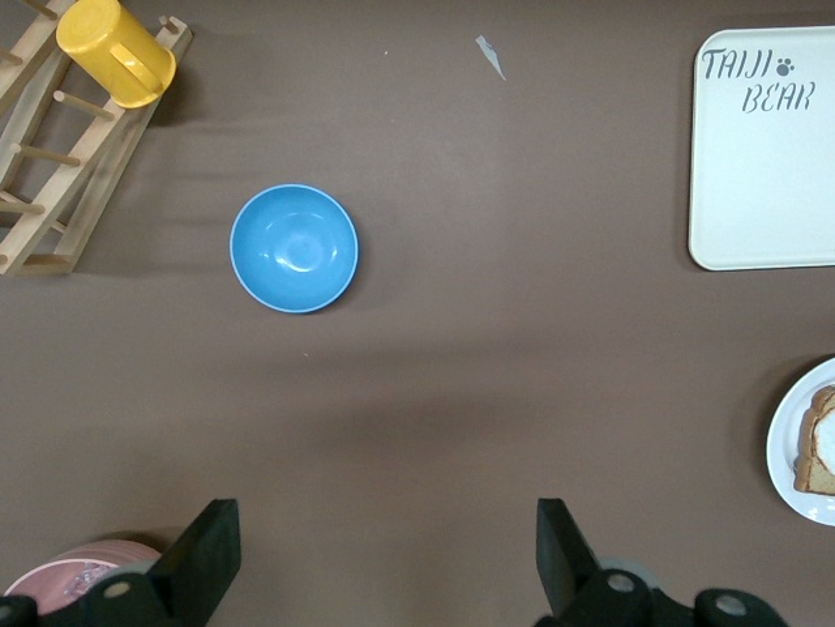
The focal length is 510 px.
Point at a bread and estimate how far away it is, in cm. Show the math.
Position in the image: (816, 463)
Opposite edges: (814, 395), (814, 493)
Size in pixels = 493 - 395 = 98 px
True size ≈ 11.7 cm
Distance = focal length · true size / size in pixels = 510 · 11.7 / 98 = 60.9 cm
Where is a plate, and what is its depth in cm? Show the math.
Position in the image: (294, 247)
Opposite edges: (230, 248), (358, 248)
Size in pixels = 358 - 230 = 128 px
True size ≈ 13.5 cm
Distance = focal length · true size / size in pixels = 510 · 13.5 / 128 = 53.8 cm
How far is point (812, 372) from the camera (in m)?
0.591
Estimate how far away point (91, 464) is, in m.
0.610
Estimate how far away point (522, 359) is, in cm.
60.6
